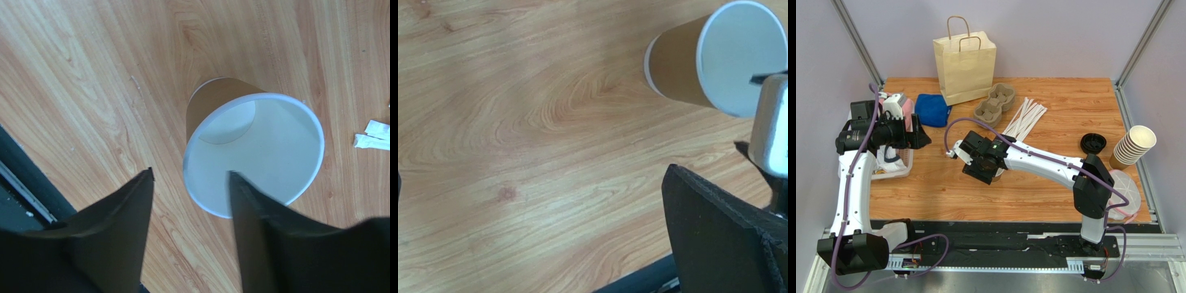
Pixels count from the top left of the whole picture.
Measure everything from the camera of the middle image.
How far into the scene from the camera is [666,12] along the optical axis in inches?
17.47

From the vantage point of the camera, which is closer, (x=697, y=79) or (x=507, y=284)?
(x=697, y=79)

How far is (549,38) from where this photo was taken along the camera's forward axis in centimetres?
39.3

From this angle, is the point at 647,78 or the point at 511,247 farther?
the point at 647,78

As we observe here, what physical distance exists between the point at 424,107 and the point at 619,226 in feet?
0.680

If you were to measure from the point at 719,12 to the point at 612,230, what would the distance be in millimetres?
210

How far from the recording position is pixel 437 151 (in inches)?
14.18

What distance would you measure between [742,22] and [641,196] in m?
0.176

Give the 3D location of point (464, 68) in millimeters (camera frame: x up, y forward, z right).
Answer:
(61, 362, -102)

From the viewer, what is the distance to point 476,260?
386 mm

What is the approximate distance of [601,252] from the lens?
440 millimetres

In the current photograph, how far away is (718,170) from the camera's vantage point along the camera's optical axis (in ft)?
1.617

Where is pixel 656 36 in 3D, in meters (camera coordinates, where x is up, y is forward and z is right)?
(0.102, 0.442, 0.057)

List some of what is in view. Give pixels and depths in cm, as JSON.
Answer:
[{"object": "cup", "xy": [716, 58], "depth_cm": 38.1}]

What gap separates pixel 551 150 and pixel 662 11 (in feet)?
0.545

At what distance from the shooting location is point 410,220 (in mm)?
357

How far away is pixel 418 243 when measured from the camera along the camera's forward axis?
361 mm

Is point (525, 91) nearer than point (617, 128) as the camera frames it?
Yes
